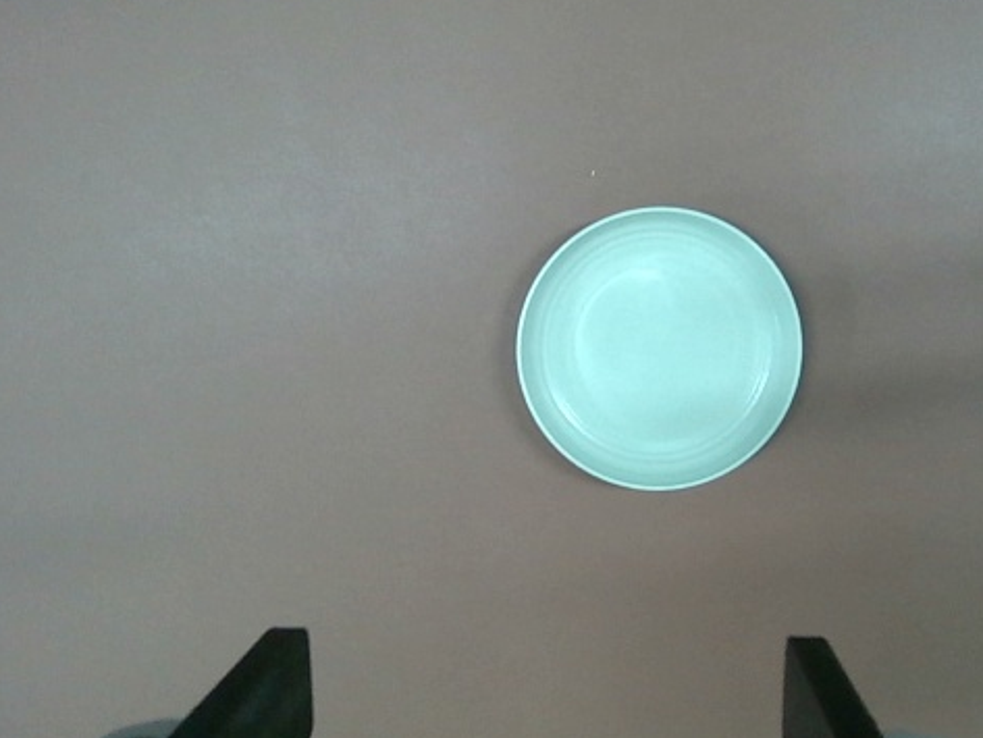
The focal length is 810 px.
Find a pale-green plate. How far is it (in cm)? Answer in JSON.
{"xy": [659, 325], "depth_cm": 53.8}
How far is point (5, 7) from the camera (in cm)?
51.7
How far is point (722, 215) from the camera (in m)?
0.527
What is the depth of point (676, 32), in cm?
50.9
